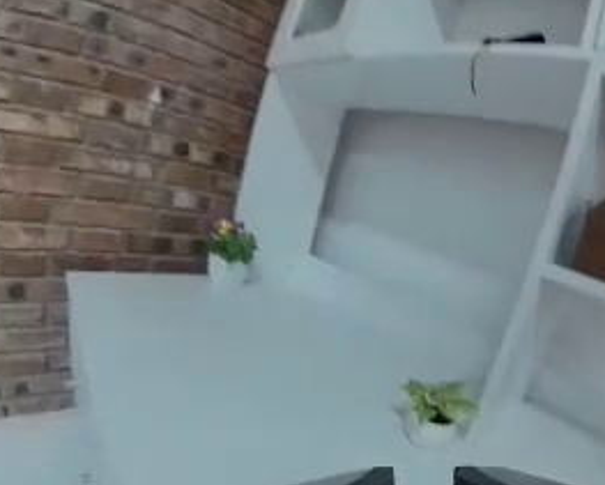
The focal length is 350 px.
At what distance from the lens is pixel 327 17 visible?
0.695 m

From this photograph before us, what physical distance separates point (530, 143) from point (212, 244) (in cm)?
70.6

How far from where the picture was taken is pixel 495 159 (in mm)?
667

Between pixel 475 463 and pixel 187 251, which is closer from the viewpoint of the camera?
pixel 475 463

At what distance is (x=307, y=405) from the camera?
415mm

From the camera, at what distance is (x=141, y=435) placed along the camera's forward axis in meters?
0.318

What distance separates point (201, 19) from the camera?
31.99 inches

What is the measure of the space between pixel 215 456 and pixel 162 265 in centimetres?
69.3

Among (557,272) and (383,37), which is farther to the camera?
(383,37)

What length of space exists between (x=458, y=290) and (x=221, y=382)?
532mm

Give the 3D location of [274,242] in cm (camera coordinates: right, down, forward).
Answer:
(-7.2, -0.1, 93.9)

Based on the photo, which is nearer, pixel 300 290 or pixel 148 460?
pixel 148 460

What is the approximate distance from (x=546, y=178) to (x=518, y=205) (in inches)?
3.18

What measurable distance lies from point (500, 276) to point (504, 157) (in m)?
0.261

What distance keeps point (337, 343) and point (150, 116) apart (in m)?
0.663

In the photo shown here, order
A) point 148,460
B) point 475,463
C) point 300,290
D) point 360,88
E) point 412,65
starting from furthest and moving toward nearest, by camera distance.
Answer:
point 300,290 > point 360,88 > point 412,65 > point 475,463 > point 148,460

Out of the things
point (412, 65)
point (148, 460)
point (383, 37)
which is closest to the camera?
point (148, 460)

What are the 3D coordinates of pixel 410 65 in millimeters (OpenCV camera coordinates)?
(160, -297, 535)

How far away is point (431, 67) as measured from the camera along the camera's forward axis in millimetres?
510

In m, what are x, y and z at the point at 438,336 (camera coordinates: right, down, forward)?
(0.266, 0.188, 0.640)

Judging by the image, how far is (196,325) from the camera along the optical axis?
0.591m

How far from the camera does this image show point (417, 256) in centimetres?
80.2

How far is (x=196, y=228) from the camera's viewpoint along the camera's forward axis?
96.2 cm
